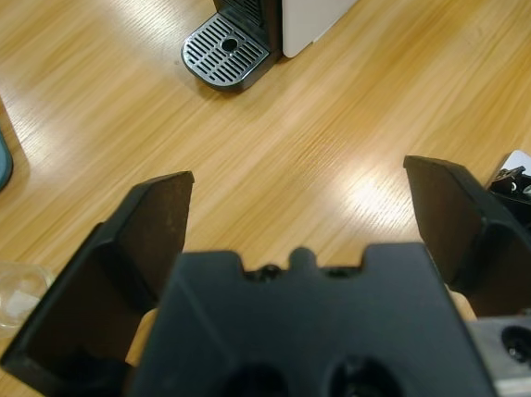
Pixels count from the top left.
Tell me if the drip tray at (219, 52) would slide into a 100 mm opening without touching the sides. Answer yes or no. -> yes
